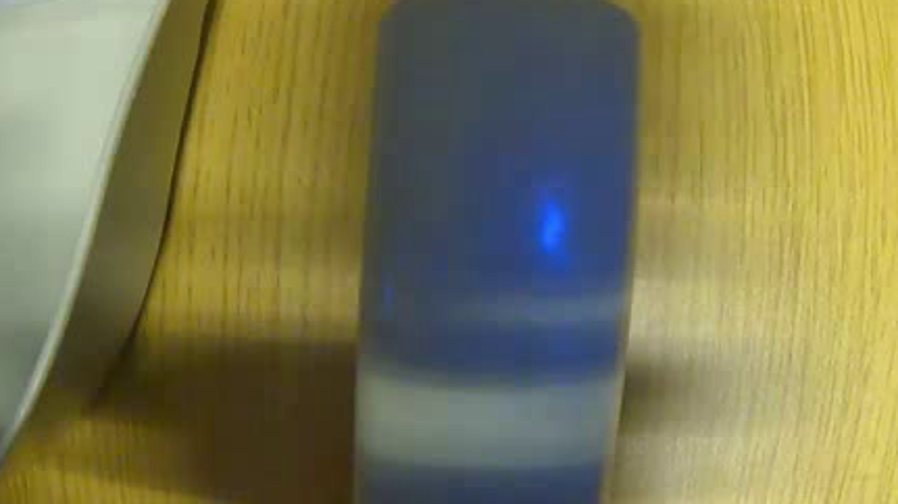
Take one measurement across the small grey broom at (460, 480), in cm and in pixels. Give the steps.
Physical size ≈ 3.4 cm
Opposite edges: (354, 474), (603, 489)
Size in the image = √((603 − 354)² + (489 − 474)²) = 249 px
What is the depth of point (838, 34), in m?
0.121
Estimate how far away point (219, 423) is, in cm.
13.7
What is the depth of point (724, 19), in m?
0.123
